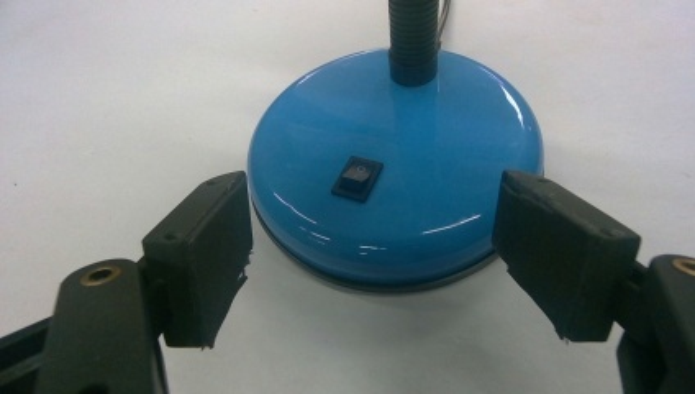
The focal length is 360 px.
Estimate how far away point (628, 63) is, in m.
0.208
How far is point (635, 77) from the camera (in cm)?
20.0
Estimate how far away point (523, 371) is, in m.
0.123
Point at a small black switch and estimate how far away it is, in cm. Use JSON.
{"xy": [361, 171], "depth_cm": 15.0}
